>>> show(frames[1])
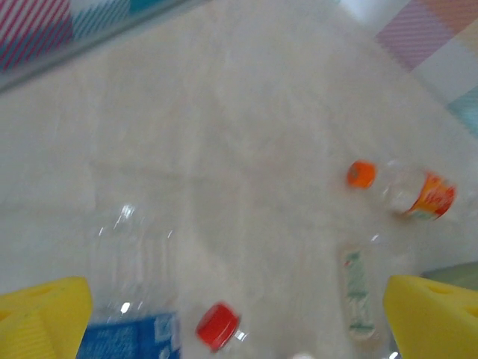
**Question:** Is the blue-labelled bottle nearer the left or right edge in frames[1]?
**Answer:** left

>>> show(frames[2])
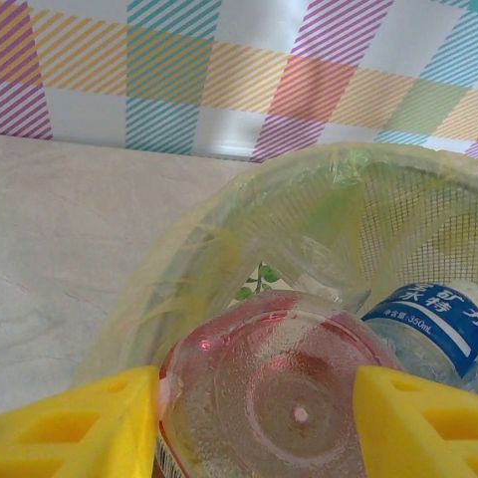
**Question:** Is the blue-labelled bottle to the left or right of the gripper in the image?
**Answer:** right

